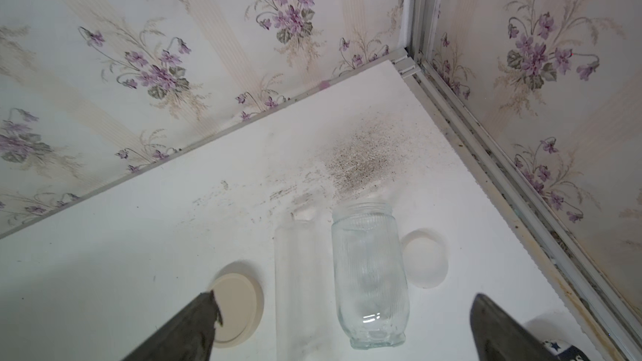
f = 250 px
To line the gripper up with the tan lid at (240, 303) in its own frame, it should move 13.3 cm to the left and 20.5 cm down.
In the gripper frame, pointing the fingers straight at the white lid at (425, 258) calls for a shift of 10.6 cm to the right and 15.5 cm down.
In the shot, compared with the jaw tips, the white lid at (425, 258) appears higher.
